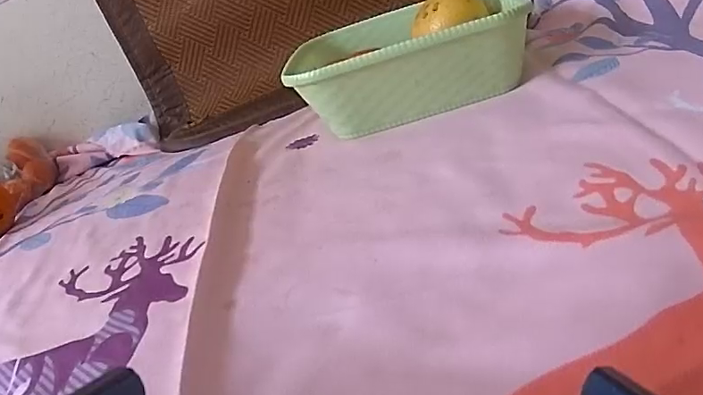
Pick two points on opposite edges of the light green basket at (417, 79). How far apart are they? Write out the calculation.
True size: about 15.0 cm
Opposite edges: (303, 97), (526, 27)
Size in pixels = sqrt((526 - 303)^2 + (97 - 27)^2) = 234 px
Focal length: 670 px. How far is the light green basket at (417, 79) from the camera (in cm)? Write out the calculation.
Depth = focal length * true size / size in pixels = 670 * 15.0 / 234 = 42.9 cm
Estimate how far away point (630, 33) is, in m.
0.45
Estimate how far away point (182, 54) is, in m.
0.64
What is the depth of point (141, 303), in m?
0.33
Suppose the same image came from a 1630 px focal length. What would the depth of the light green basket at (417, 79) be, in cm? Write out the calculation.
Depth = focal length * true size / size in pixels = 1630 * 15.0 / 234 = 104.5 cm
